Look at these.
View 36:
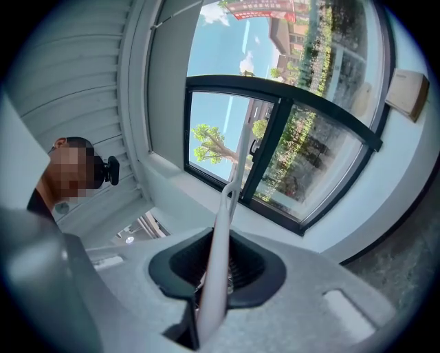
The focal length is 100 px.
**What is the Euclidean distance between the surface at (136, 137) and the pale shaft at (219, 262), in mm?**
1659 mm

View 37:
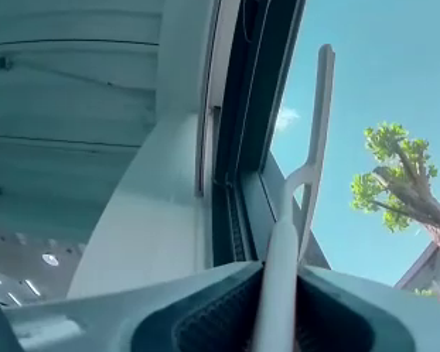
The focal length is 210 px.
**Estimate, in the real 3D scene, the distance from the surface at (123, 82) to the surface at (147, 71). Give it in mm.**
172 mm

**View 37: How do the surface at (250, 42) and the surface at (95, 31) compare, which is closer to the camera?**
The surface at (250, 42)

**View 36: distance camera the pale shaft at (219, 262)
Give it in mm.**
69 mm

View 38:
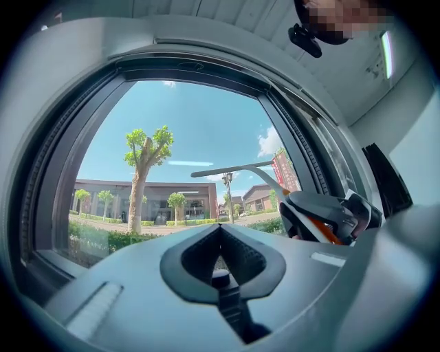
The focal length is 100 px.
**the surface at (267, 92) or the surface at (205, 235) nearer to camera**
The surface at (205, 235)

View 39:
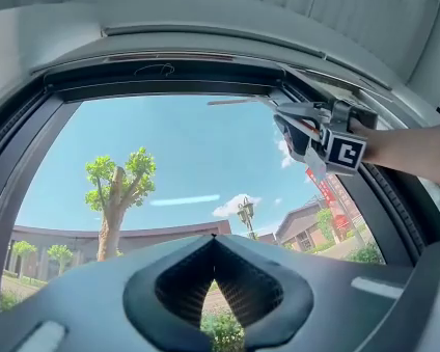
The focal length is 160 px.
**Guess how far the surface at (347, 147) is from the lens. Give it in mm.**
186 mm

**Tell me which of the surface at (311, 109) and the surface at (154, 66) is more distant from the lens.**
The surface at (154, 66)

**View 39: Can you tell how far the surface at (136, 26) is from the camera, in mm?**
625 mm

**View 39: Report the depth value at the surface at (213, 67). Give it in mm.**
387 mm

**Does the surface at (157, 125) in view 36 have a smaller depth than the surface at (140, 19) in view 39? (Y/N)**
N

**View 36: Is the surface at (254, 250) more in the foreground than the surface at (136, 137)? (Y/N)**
Y

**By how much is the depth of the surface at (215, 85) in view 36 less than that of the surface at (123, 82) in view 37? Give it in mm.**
706 mm

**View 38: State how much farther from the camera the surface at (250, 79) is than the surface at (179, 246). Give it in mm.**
341 mm

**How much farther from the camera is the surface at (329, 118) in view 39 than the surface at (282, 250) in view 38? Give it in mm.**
177 mm

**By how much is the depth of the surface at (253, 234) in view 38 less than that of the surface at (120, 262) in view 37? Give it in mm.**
277 mm

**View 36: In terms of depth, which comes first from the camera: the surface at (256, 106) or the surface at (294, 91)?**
The surface at (294, 91)

